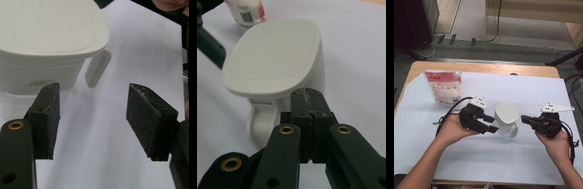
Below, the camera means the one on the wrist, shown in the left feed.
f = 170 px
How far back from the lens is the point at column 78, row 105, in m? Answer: 0.218
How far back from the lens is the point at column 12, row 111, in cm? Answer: 18.3
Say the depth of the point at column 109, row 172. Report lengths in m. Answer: 0.192
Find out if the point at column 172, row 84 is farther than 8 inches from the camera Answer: yes
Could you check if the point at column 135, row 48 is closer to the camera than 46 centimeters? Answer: yes
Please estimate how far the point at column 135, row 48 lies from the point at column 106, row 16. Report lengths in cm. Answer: 8.8
